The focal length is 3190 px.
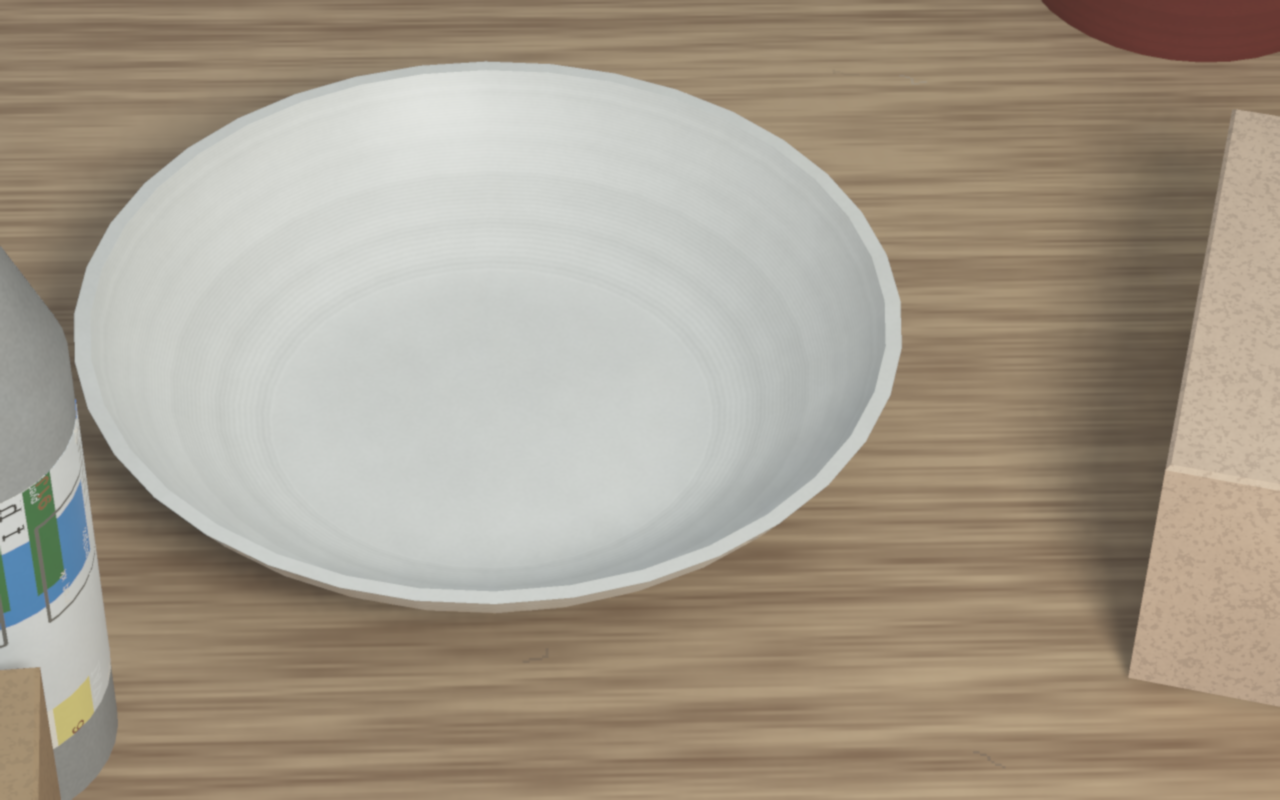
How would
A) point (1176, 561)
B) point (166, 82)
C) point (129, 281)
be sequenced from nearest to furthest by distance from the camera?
1. point (1176, 561)
2. point (129, 281)
3. point (166, 82)

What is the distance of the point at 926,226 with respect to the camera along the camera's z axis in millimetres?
679

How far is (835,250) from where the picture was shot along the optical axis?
0.632 metres

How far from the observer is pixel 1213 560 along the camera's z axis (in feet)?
1.831

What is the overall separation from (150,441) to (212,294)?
0.171 ft

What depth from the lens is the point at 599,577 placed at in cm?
58.4

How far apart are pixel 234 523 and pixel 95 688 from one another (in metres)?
0.047

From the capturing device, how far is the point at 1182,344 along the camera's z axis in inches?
25.69

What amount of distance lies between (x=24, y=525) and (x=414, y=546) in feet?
0.345

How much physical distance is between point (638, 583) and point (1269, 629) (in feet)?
0.370

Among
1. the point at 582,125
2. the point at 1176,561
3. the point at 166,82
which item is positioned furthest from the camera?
the point at 166,82

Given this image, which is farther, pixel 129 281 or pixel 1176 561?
pixel 129 281

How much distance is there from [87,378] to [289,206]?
77 millimetres

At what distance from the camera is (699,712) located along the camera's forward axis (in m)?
0.575

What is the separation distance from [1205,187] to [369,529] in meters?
0.207

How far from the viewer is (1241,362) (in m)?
0.567

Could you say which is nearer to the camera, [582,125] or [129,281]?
[129,281]

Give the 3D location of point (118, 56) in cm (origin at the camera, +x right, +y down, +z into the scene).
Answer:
(-11.8, -7.8, 71.9)

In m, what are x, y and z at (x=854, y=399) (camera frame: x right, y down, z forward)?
(0.040, 0.000, 0.601)

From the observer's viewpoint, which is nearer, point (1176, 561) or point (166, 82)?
point (1176, 561)

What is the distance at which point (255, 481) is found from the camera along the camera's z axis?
0.607 m

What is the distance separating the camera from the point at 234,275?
64.2cm

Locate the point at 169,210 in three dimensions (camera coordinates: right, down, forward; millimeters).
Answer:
(-94, -38, 636)
